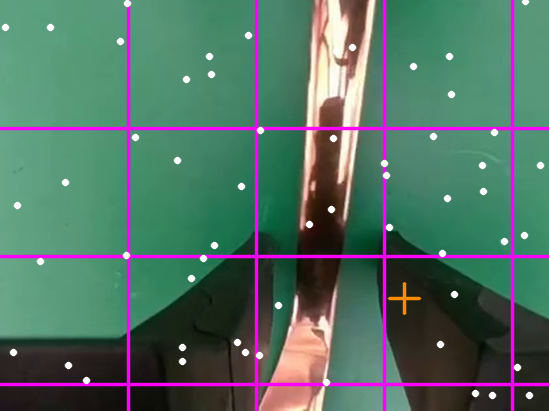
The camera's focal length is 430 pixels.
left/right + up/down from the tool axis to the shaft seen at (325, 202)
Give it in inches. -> left by 0.0 / up by 0.6
